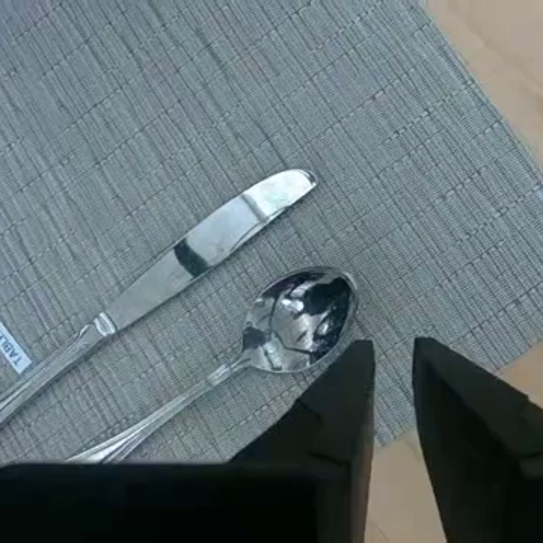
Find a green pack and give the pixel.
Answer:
I don't see the green pack anywhere in the frame.
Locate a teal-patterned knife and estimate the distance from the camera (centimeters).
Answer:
I don't see a teal-patterned knife.
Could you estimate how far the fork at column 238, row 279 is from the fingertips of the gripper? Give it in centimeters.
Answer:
No fork in view, so I can't say.
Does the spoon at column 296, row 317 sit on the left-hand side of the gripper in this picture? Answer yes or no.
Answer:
yes
